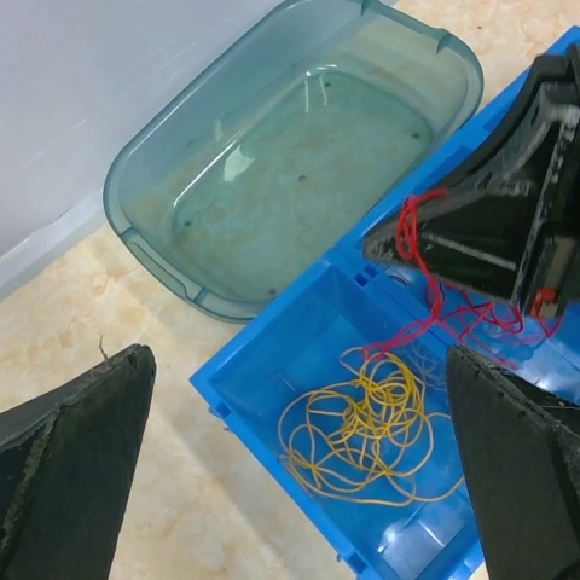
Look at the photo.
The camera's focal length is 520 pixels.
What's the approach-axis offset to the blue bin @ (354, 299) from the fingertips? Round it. 19 centimetres
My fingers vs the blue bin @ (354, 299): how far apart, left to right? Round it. Right: 5 centimetres
